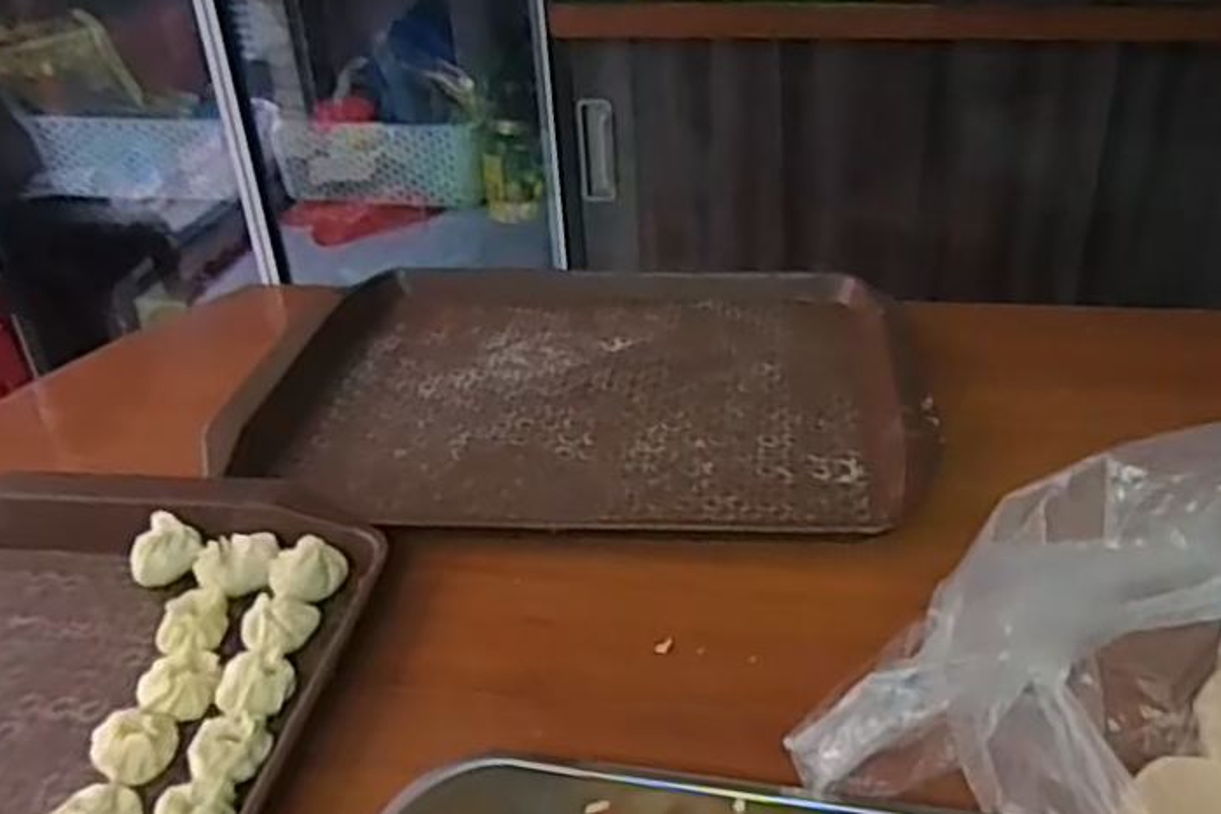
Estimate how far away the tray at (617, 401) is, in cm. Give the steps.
Edges: (210, 424), (937, 433)
Actual size ≈ 47.2 cm
Apparent size = √((937 - 210)² + (433 - 424)²) = 727 px
Focal length ≈ 1040 px
Distance from the camera = focal length · actual size / apparent size = 1040 · 47.2 / 727 = 67.5 cm
